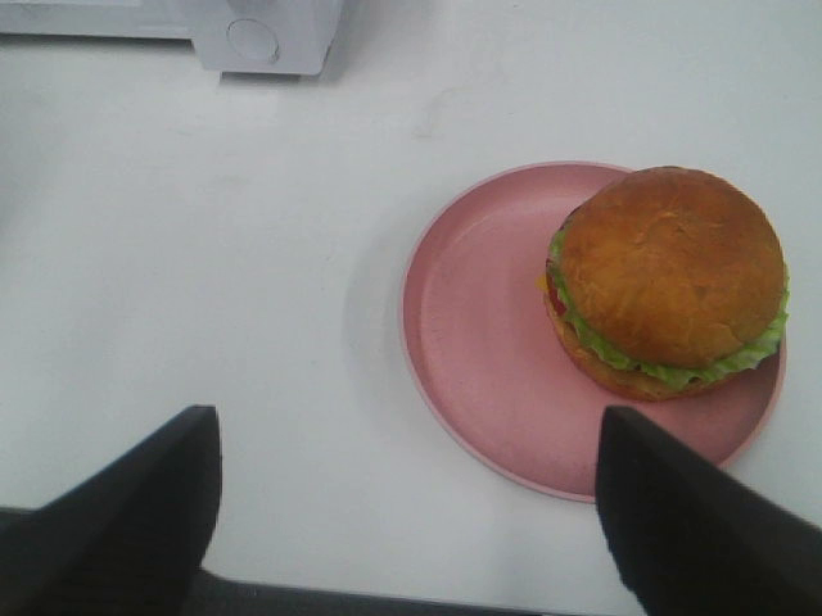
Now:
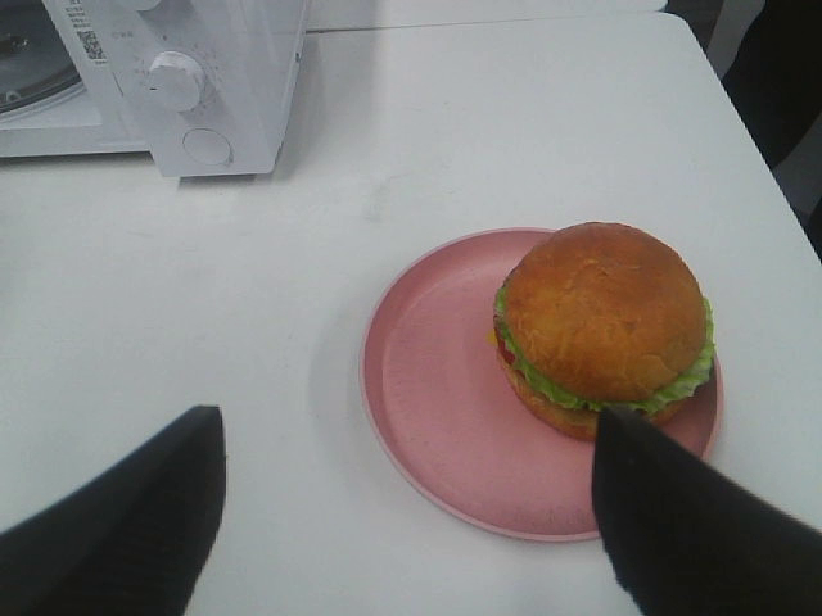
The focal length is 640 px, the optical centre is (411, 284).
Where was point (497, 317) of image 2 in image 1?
[551, 262]
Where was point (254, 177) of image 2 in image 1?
[300, 78]
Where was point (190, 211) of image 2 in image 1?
[231, 110]
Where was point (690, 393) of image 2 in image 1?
[753, 365]
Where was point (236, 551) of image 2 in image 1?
[262, 471]
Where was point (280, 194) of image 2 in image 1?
[326, 99]
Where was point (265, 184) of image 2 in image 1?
[310, 86]
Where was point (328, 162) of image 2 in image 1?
[380, 67]
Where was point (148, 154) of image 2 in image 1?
[189, 43]
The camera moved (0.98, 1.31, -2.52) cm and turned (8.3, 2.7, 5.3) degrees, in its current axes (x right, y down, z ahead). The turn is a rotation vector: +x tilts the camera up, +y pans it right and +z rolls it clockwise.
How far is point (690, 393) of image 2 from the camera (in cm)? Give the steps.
In image 1: (753, 365)
Lens distortion: small
Without the rotation = (753, 365) rotated by (-8.3, -2.7, -5.3) degrees = (733, 427)
Parallax in x = 733 − 690 = 43 px
Pixels from centre = 733 − 411 = 322 px
Depth = (focal length × move right − pixels from centre × move ahead) / parallax = (640 × 0.98 − 322 × (-2.52)) / 43 = (627.2 − (-811.44)) / 43 = 1438.64 / 43 = 33.5 cm
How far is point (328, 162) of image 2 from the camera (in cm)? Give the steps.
In image 1: (380, 67)
Lens distortion: small
Without the rotation = (380, 67) rotated by (-8.3, -2.7, -5.3) degrees = (336, 170)
Parallax in x = 336 − 328 = 8 px, too small to triangulate
Depth by eye ≈ 55.3 cm
